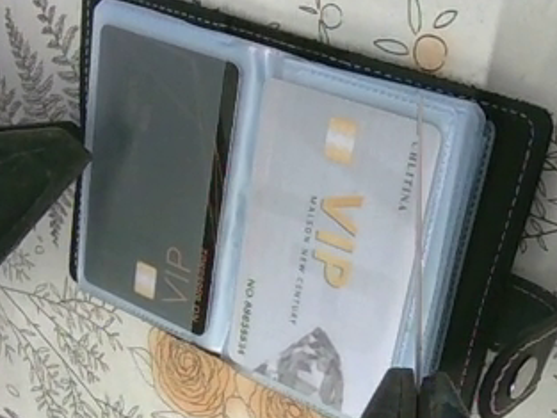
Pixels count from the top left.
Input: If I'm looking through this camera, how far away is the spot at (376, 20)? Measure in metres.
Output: 0.205 metres
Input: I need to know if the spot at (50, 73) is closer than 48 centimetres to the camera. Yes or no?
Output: yes
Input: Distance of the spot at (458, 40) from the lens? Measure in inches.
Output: 7.5 inches
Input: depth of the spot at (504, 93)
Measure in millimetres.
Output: 184 millimetres
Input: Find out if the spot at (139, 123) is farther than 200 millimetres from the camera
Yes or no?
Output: yes
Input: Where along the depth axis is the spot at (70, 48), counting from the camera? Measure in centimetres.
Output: 28.1 centimetres
